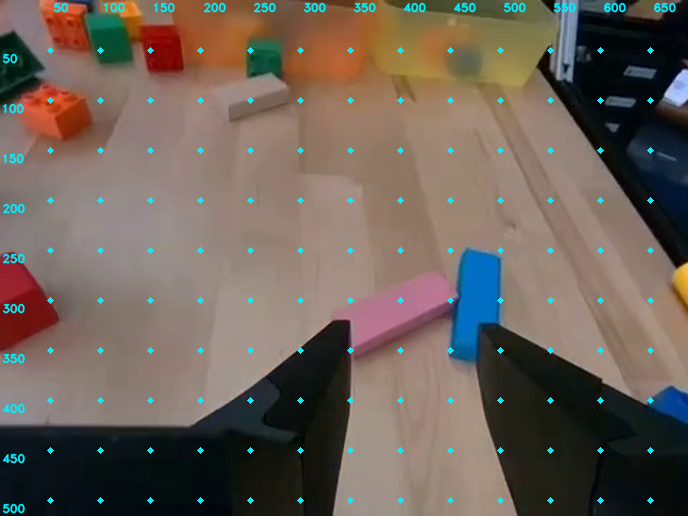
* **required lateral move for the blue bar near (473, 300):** right
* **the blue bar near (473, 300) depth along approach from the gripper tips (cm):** 15.3
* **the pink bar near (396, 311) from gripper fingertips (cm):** 15.1
